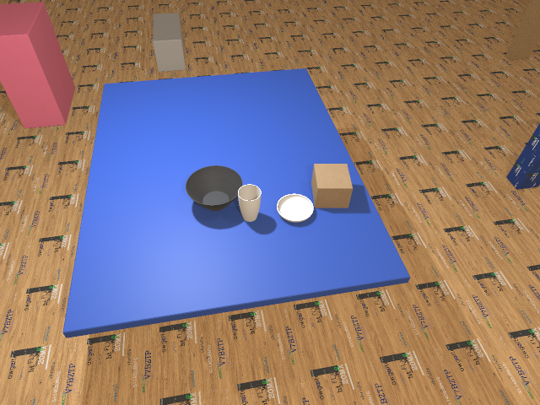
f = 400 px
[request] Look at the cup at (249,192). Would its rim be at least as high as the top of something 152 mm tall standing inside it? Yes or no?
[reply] no
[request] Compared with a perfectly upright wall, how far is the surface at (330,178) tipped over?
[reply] 90°
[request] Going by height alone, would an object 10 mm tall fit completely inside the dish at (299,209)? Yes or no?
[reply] yes
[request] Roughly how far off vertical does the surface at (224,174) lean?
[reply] 30°
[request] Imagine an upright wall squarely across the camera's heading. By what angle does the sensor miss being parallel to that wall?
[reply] 47°
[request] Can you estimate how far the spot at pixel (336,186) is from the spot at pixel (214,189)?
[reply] 371 mm
